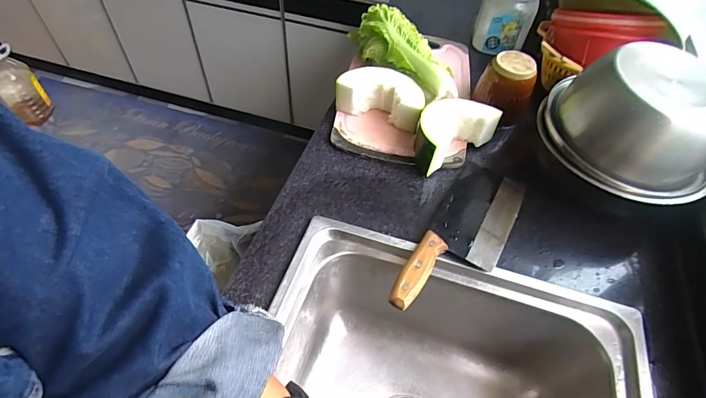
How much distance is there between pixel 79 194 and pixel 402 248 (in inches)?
16.09

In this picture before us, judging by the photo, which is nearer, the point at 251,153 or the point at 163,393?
the point at 163,393

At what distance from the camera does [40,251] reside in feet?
0.680

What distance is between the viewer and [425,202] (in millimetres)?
619

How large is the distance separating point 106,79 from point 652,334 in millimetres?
2178

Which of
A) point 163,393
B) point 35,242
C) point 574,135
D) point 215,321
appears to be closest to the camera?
point 35,242

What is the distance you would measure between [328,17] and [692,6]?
2.976ft

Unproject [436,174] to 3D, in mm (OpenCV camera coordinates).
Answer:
(137, -40, 654)

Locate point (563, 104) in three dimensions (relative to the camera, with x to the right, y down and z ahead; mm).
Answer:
(317, -142, 606)

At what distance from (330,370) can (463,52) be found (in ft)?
2.283

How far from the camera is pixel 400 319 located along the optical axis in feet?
2.201

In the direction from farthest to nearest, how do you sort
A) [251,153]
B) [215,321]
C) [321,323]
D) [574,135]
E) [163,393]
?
[251,153], [321,323], [574,135], [215,321], [163,393]

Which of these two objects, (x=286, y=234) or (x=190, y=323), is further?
(x=286, y=234)

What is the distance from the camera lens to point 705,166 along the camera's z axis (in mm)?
536

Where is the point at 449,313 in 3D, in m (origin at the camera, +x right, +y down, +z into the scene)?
(0.149, 0.177, 0.617)

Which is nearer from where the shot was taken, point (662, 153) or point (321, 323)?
point (662, 153)

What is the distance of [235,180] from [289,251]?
112.3 cm

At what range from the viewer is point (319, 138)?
0.696 metres

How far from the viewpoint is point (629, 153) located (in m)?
0.533

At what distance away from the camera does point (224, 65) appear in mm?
1586

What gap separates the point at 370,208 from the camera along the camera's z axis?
0.606m

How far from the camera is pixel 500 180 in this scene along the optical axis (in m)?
0.651

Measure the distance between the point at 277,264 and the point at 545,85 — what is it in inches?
23.48
